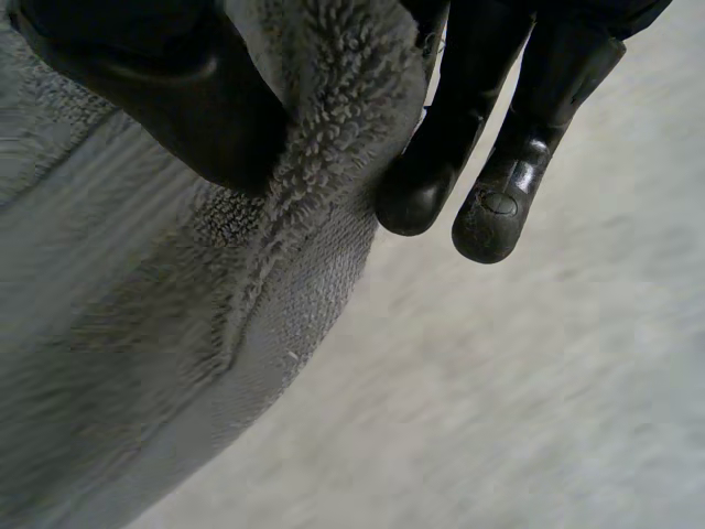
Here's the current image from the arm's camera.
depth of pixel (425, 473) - 48.6 centimeters.
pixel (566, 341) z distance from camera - 51.2 centimeters.
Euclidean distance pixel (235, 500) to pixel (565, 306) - 43.5 centimeters.
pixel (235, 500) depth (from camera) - 46.4 centimeters.
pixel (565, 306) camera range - 51.5 centimeters.
